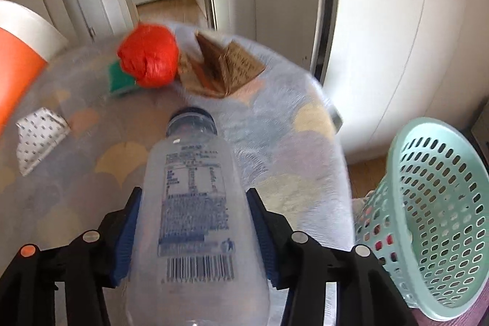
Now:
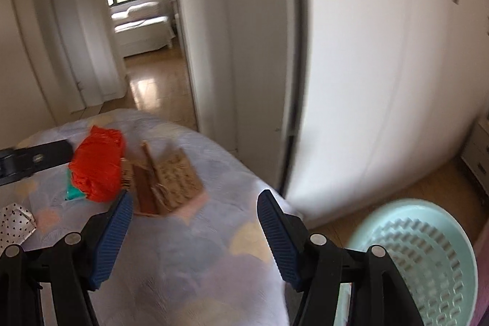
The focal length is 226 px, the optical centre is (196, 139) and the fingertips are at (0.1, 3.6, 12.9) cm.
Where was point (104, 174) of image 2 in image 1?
[162, 51]
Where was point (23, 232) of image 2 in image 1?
[53, 139]
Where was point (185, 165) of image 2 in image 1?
[240, 53]
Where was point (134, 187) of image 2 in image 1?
[191, 69]
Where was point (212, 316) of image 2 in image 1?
[289, 192]
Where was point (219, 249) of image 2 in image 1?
[284, 126]
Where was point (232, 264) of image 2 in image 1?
[300, 140]
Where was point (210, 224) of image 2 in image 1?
[270, 104]
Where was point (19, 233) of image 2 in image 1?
[48, 141]
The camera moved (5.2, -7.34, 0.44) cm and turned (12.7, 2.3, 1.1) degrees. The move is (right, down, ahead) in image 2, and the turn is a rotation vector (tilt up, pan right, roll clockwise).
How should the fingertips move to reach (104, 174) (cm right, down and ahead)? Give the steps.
Match in image 1: (162, 51)
Lens distortion: too large to triangulate
Depth ≈ 21.3 cm
Right of the camera ≈ -9.3 cm
Down from the camera ≈ 3.6 cm
Offset = (right, down, depth) − fingertips = (-9.3, 3.6, 21.3) − (0.1, 3.6, 12.9) = (-9.4, 0.0, 8.4) cm
Would closing now pinch that exact spot? no
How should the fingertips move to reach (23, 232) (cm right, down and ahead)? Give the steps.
Match in image 1: (53, 139)
Lens distortion: too large to triangulate
Depth ≈ 21.1 cm
Right of the camera ≈ -22.8 cm
Down from the camera ≈ 12.3 cm
Offset = (right, down, depth) − fingertips = (-22.8, 12.3, 21.1) − (0.1, 3.6, 12.9) = (-22.9, 8.7, 8.2) cm
Would closing now pinch that exact spot? no
